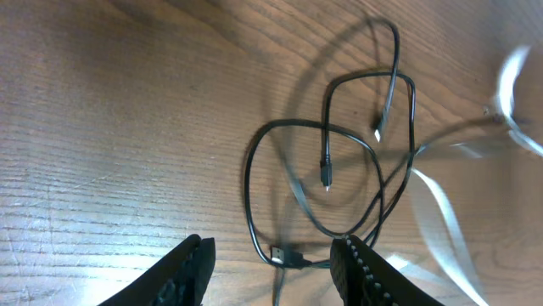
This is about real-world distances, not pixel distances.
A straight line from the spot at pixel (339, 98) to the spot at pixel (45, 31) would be 9.1 inches long.
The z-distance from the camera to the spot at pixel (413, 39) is 12.5 inches.
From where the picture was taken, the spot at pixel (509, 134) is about 18.4 inches away.
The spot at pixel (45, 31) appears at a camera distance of 6.3 inches.
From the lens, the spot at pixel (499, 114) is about 17.4 inches away.
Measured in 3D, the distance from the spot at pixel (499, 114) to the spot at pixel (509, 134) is 2.2 inches.
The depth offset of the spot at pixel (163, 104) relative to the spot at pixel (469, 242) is -9.8 inches.
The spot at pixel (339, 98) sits 10.8 inches from the camera.
